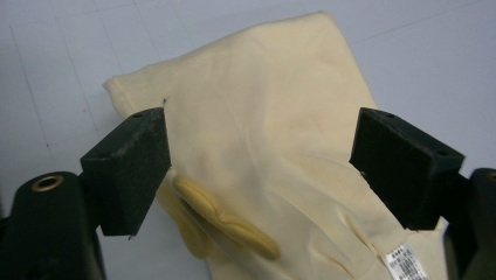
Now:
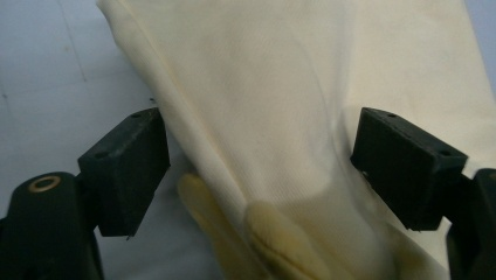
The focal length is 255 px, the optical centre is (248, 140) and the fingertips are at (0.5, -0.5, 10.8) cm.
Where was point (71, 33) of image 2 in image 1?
[87, 100]
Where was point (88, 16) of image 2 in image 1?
[97, 88]
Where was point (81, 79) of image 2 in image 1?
[94, 129]
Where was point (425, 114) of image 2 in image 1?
[326, 129]
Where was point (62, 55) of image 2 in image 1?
[82, 115]
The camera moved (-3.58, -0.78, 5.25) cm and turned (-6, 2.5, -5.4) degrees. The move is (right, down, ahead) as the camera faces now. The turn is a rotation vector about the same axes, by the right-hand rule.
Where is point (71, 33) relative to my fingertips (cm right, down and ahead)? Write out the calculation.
In image 1: (87, 100)
Lens distortion: small
Corrected for the turn = (87, 100) rotated by (6, -2.5, 5.4) degrees = (73, 54)
Disparity in y = 54 - 33 = 21 px
Pixels from centre = 54 - 140 = -86 px
Depth = (focal length * move down - pixels from centre * move ahead) / disparity = (255 * (-0.78) - (-86) * 5.25) / 21 = (-198.9 - (-451.5)) / 21 = 252.6 / 21 = 12.0 cm
Right of the camera = (x - centre x) * depth / focal length = (71 - 248) * 12.0 / 255 = -8.3 cm
Down from the camera = (y - centre y) * depth / focal length = (33 - 140) * 12.0 / 255 = -5.0 cm
Offset = (right, down, depth) - fingertips = (-8.3, -5.0, 12.0) - (0.5, -0.5, 10.8) = (-8.8, -4.5, 1.2) cm
Between the fingers? no
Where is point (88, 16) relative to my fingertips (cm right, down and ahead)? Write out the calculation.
In image 1: (97, 88)
Lens distortion: small
Corrected for the turn = (97, 88) rotated by (6, -2.5, 5.4) degrees = (84, 42)
Disparity in y = 42 - 16 = 26 px
Pixels from centre = 42 - 140 = -98 px
Depth = (focal length * move down - pixels from centre * move ahead) / disparity = (255 * (-0.78) - (-98) * 5.25) / 26 = (-198.9 - (-514.5)) / 26 = 315.6 / 26 = 12.1 cm
Right of the camera = (x - centre x) * depth / focal length = (88 - 248) * 12.1 / 255 = -7.6 cm
Down from the camera = (y - centre y) * depth / focal length = (16 - 140) * 12.1 / 255 = -5.9 cm
Offset = (right, down, depth) - fingertips = (-7.6, -5.9, 12.1) - (0.5, -0.5, 10.8) = (-8.1, -5.4, 1.3) cm
Between the fingers? no
